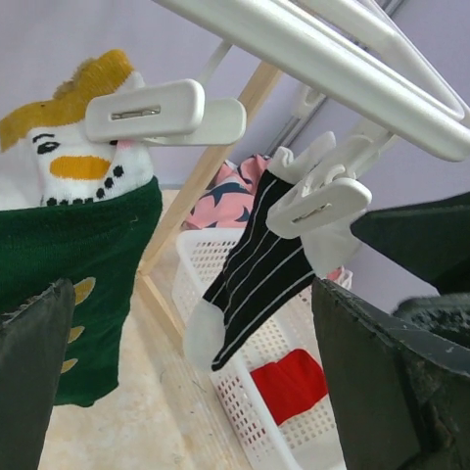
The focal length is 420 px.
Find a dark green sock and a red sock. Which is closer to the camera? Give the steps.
Dark green sock: at (55, 246), depth ≈ 14.0 cm
Red sock: at (289, 383), depth ≈ 60.5 cm
Comparison: 14.0 < 60.5
Answer: dark green sock
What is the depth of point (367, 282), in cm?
84.6
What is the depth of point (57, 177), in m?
0.132
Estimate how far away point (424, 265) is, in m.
0.211
